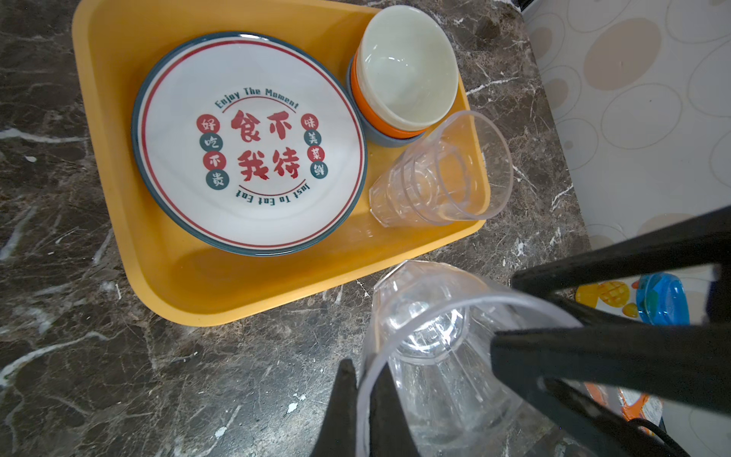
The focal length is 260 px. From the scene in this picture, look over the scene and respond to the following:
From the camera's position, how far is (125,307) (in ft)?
0.712

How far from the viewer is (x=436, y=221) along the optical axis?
23.7 cm

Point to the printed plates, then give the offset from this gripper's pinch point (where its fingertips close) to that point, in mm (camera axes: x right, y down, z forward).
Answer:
(249, 151), offset (-107, -121, 152)

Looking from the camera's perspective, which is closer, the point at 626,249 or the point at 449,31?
the point at 626,249

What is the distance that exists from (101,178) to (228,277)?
0.115 metres

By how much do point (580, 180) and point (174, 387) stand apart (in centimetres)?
76.0

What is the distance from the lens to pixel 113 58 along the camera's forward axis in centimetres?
19.7

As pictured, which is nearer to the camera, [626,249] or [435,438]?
[626,249]

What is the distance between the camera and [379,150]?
0.336m

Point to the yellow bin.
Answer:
[221,292]

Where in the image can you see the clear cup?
[435,356]

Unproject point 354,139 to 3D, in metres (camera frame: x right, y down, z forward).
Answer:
(-0.009, -0.090, 0.274)

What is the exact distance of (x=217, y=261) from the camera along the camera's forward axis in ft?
0.809

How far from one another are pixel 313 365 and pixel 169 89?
275 mm

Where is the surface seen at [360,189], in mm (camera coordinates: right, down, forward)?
(-2, -38, 263)

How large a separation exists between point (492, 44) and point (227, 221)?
0.536m

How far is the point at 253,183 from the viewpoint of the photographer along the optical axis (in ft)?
0.798

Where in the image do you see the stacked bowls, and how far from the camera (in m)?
(407, 67), 0.307 m

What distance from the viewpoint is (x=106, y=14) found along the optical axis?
183 mm

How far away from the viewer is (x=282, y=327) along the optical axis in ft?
0.867

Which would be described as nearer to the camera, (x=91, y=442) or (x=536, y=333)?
(x=536, y=333)
